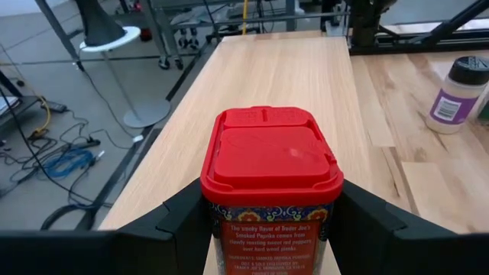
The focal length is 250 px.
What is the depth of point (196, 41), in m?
3.07
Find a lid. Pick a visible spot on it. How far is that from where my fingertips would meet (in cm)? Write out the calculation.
Where the fingertips would meet: pixel (269, 183), depth ~ 11.0 cm
Lid: pixel (270, 168), depth ~ 7.9 cm
Ahead = object depth - fingertip depth = 7.9 - 11.0 = -3.1 cm
Right of the fingertips ~ -0.2 cm
Down from the fingertips ~ -1.0 cm
Total distance = sqrt(ahead**2 + right**2 + down**2) = sqrt((-3.1)**2 + (-0.2)**2 + (-1.0)**2) = 3.3 cm
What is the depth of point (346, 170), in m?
0.19
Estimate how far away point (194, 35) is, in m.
3.04
